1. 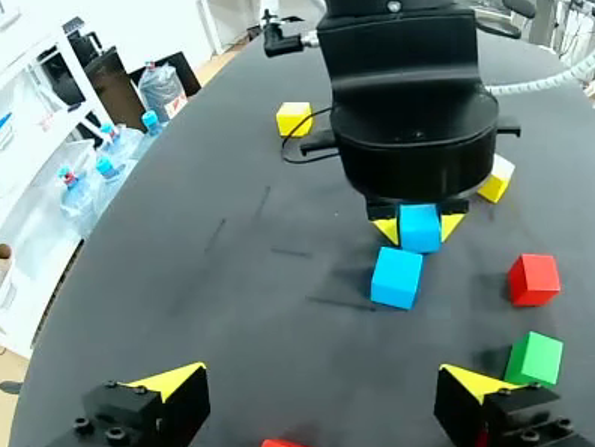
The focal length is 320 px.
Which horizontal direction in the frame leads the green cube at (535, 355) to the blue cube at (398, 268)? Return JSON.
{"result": "left"}
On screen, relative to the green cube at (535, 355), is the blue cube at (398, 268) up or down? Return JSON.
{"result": "up"}
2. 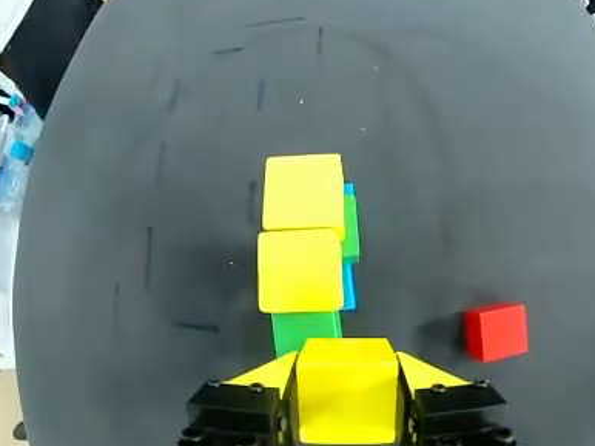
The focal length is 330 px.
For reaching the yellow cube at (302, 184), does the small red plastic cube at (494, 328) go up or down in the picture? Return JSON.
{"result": "up"}
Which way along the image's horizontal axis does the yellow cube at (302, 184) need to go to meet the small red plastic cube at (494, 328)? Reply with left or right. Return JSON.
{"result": "right"}
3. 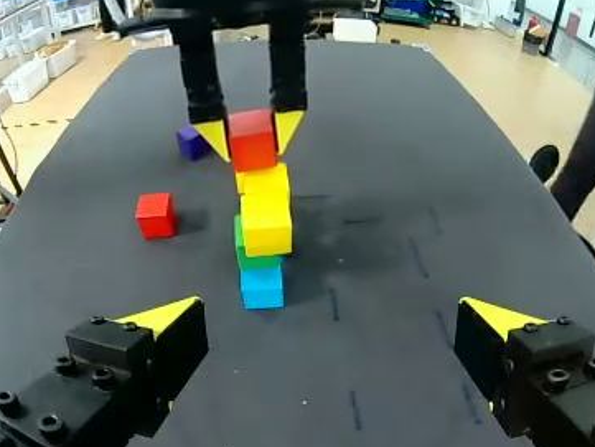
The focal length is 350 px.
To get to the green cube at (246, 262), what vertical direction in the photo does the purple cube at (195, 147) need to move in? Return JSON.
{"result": "down"}
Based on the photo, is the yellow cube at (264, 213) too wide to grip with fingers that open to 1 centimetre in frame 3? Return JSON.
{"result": true}
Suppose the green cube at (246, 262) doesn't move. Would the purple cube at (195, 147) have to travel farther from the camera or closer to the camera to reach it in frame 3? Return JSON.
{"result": "closer"}
